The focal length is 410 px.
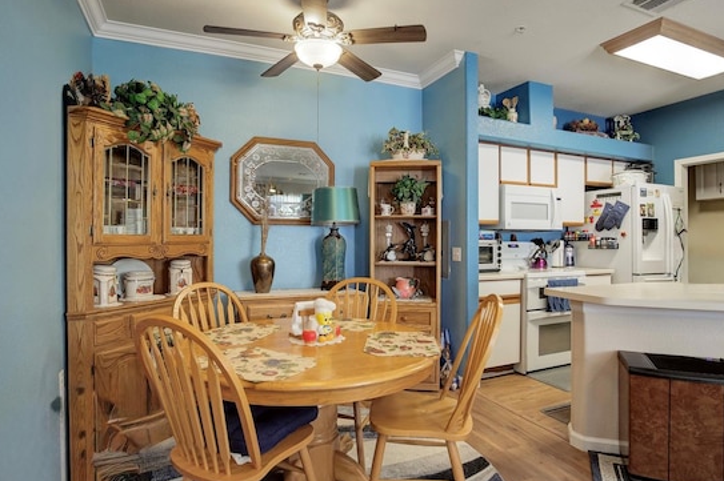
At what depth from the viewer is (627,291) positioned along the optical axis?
235 cm

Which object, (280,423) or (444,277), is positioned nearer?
(280,423)

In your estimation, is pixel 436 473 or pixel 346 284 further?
pixel 346 284

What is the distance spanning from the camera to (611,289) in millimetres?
2413

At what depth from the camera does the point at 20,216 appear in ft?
5.00

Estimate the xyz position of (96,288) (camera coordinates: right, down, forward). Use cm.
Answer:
(-139, 25, 222)

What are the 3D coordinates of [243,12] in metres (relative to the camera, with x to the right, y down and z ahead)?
(-0.76, -1.46, 2.70)

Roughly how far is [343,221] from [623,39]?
93.1 inches

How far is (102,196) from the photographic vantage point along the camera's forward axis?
2174 millimetres

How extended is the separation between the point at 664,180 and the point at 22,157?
5415mm

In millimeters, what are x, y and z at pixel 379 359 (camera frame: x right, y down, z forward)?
(66, 443, 1533)

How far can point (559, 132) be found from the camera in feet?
13.0

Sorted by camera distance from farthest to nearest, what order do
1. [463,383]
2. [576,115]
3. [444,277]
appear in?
[576,115]
[444,277]
[463,383]

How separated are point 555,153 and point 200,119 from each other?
130 inches

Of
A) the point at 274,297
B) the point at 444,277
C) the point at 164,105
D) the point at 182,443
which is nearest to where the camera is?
the point at 182,443

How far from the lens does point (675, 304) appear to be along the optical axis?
2.00 m

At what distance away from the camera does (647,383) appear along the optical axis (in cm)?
190

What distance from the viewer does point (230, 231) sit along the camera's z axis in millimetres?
3140

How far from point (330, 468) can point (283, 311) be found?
124 centimetres

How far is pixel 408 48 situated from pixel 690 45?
1965mm

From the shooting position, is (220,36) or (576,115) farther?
(576,115)

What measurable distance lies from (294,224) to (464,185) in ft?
4.52

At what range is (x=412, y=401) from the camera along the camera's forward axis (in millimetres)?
1795
